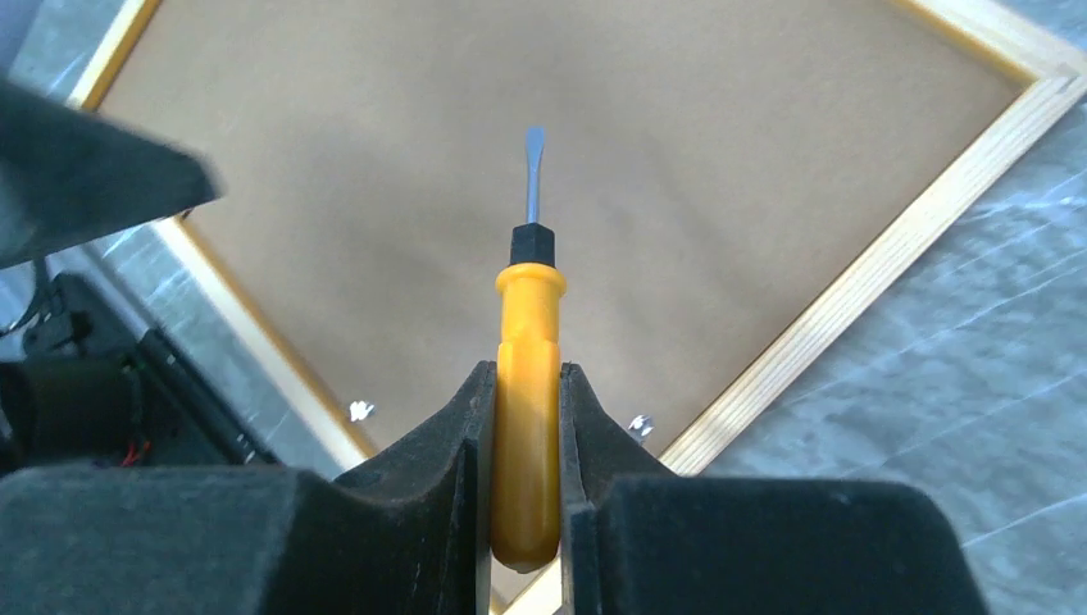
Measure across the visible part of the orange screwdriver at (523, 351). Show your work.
Physical size ≈ 1.4 cm
Edge pixels: (498, 351), (558, 352)
Size in pixels = √((558 − 498)² + (352 − 351)²) = 60 px
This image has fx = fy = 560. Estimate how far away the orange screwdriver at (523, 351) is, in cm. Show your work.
Depth = focal length × physical size ÷ size in pixels = 560 × 1.4 ÷ 60 = 13.1 cm
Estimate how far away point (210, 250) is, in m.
0.330
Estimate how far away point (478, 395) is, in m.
0.115
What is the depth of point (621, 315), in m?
0.249
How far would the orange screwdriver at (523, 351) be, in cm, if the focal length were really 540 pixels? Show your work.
Depth = focal length × physical size ÷ size in pixels = 540 × 1.4 ÷ 60 = 12.6 cm
